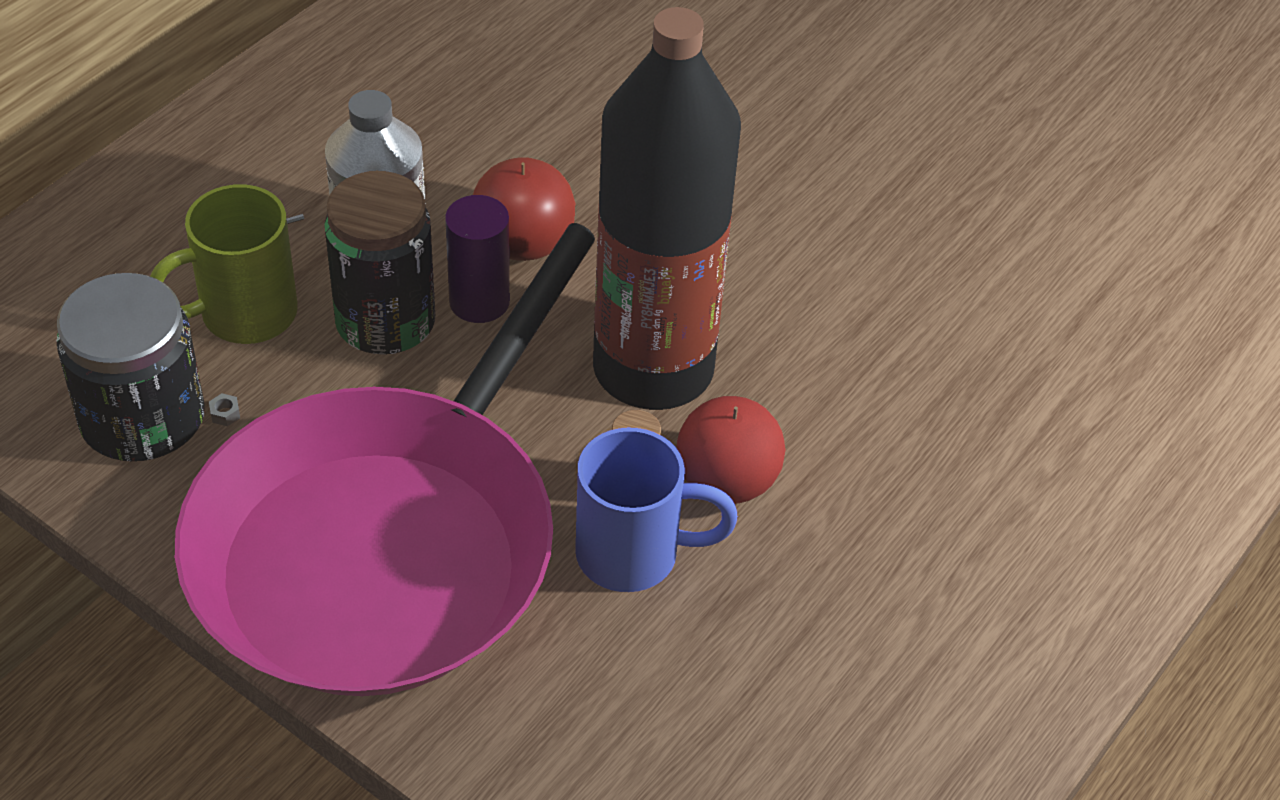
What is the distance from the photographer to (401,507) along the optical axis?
4.392ft

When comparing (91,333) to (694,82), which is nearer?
(694,82)

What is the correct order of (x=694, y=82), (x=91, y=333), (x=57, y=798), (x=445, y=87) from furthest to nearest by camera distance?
1. (x=57, y=798)
2. (x=445, y=87)
3. (x=91, y=333)
4. (x=694, y=82)

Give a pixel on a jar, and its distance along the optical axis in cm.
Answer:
[130,367], 128.6 cm

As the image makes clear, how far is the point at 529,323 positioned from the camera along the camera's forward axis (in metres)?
1.380

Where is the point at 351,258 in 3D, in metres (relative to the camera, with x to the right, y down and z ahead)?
(-0.196, -0.096, 1.352)

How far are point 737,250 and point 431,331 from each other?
0.798 feet

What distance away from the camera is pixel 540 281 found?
139.4 centimetres

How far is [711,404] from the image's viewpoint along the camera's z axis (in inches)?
52.45

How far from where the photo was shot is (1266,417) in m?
1.428

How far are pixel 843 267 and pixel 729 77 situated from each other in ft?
0.746

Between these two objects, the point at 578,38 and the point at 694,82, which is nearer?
the point at 694,82

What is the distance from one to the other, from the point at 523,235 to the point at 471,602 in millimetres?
297

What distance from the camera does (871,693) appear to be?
4.152 feet

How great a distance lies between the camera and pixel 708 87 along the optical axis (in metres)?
1.222

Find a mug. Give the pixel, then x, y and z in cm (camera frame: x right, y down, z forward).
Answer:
(641,533), at (0.1, 8.4, 125.9)

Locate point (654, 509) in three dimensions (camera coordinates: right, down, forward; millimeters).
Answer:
(9, 68, 1244)

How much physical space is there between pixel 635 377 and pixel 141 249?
15.52 inches

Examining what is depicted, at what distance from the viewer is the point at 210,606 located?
1.254 m
